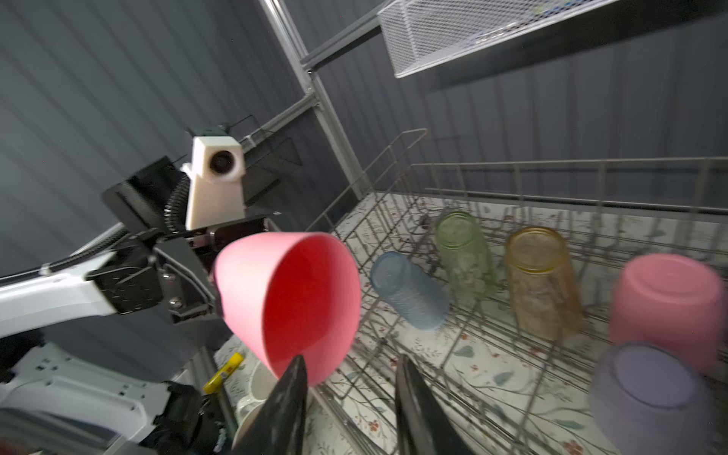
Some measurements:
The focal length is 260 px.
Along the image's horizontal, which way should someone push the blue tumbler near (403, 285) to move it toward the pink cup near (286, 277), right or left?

left

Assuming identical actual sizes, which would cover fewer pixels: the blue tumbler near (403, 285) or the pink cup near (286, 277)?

the blue tumbler

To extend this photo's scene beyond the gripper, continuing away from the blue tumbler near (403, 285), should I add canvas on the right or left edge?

left

